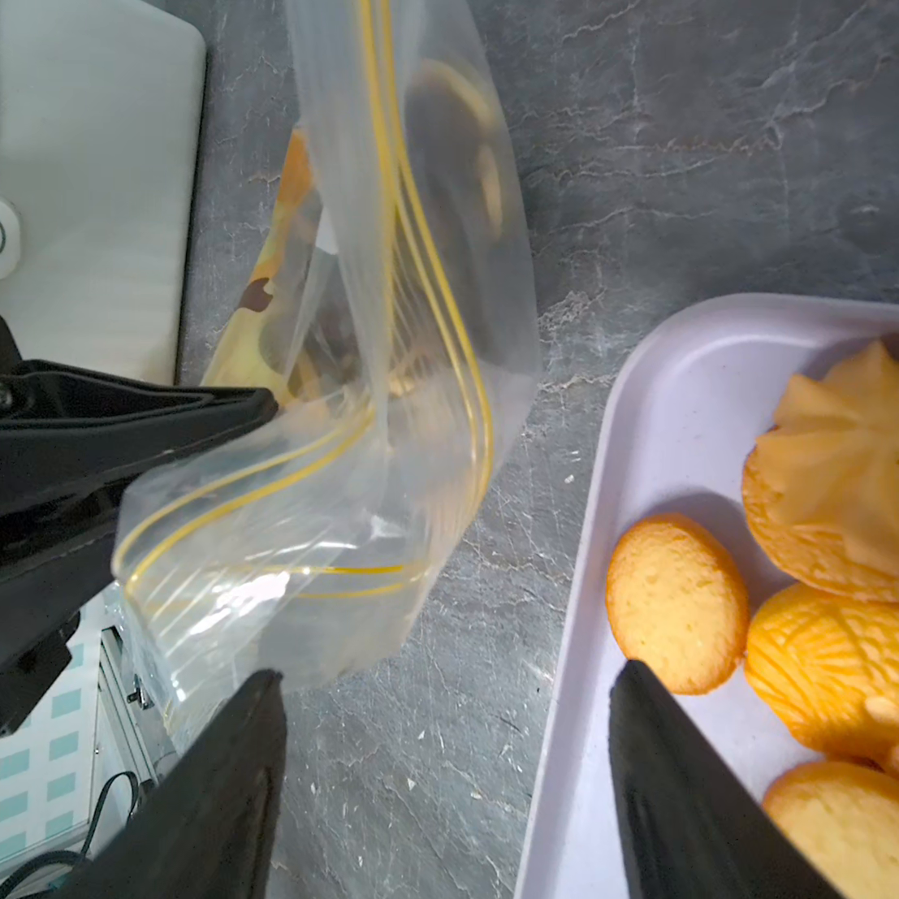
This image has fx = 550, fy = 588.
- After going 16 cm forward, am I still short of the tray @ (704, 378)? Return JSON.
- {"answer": false}
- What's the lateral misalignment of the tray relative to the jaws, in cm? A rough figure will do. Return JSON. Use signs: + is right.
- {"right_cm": 7}
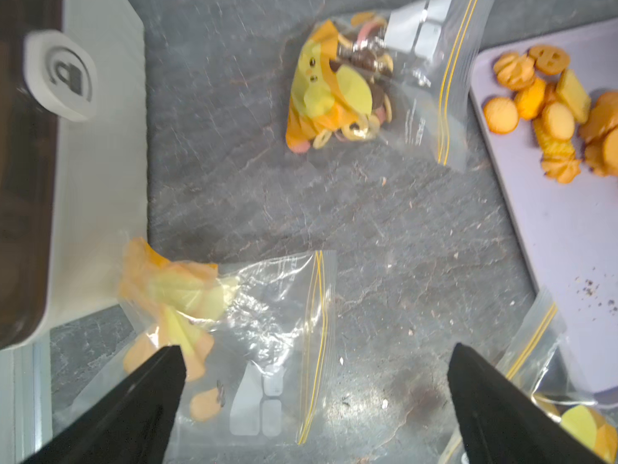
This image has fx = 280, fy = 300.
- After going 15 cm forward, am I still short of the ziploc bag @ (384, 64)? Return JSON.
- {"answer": true}
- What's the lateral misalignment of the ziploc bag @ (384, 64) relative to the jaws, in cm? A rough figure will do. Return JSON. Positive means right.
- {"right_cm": 7}
